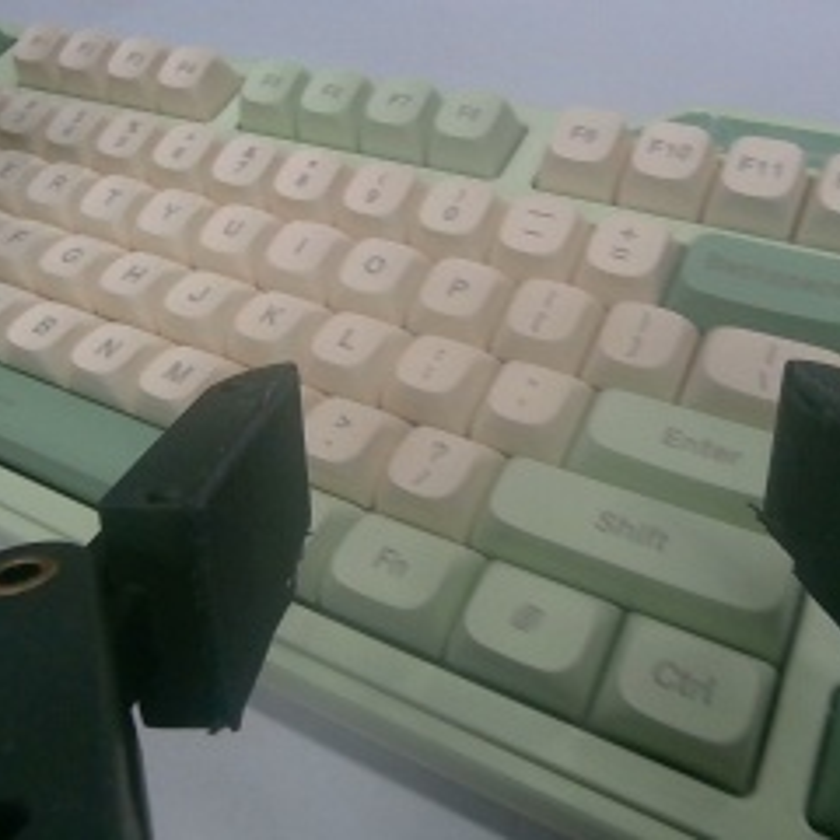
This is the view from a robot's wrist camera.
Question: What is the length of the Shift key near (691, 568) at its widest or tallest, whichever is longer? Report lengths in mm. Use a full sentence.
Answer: The overall length of the Shift key near (691, 568) works out to 48 mm.

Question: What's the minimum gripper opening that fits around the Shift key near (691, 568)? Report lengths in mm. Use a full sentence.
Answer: The span of the Shift key near (691, 568) from edge to edge is 17 mm.

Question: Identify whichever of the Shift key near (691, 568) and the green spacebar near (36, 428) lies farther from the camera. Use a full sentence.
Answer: Comparing the Shift key near (691, 568) with the green spacebar near (36, 428), the object at greater depth is the green spacebar.

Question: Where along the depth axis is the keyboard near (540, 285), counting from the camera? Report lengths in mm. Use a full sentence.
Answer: In camera coordinates, the keyboard near (540, 285) has a depth of 148 mm.

